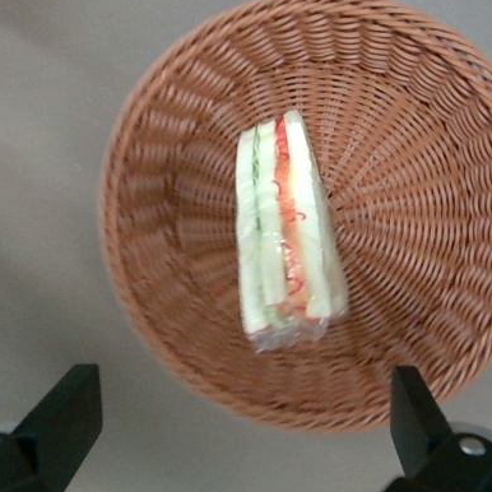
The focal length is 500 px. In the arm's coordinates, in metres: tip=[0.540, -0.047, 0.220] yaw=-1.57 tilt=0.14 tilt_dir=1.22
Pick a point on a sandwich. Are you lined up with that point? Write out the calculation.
Sandwich: at (286, 233)
Where the gripper would land: (287, 290)
Offset right in the picture ≈ -0.003 m
Offset up in the picture ≈ 0.026 m
Picture right, in the arm's axes = (cos(yaw), sin(yaw)) = (cos(-1.57), sin(-1.57)) = (0.001, -1.000)
Picture up, in the arm's axes = (-sin(yaw), cos(yaw)) = (1.000, 0.001)
Move = offset right * picture right + offset up * picture up = -0.003 * (0.001, -1.000) + 0.026 * (1.000, 0.001) = (0.026, 0.003) m
Goal = tip + move = (0.540, -0.047) + (0.026, 0.003) = (0.566, -0.044) m
Distance to move = sqrt(0.026^2 + 0.003^2) = 0.026 m
Lined up (within 0.02 m)? 0.026 >= 0.02, so no
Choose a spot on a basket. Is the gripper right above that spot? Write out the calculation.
Basket: at (476, 133)
Where the gripper would land: (287, 290)
Offset right in the picture ≈ 0.114 m
Offset up in the picture ≈ 0.084 m
Picture right, in the arm's axes = (cos(yaw), sin(yaw)) = (cos(-1.57), sin(-1.57)) = (0.001, -1.000)
Picture up, in the arm's axes = (-sin(yaw), cos(yaw)) = (1.000, 0.001)
Move = offset right * picture right + offset up * picture up = 0.114 * (0.001, -1.000) + 0.084 * (1.000, 0.001) = (0.084, -0.114) m
Goal = tip + move = (0.540, -0.047) + (0.084, -0.114) = (0.624, -0.161) m
Distance to move = sqrt(0.084^2 + (-0.114)^2) = 0.142 m
Lined up (within 0.02 m)? 0.142 >= 0.02, so no
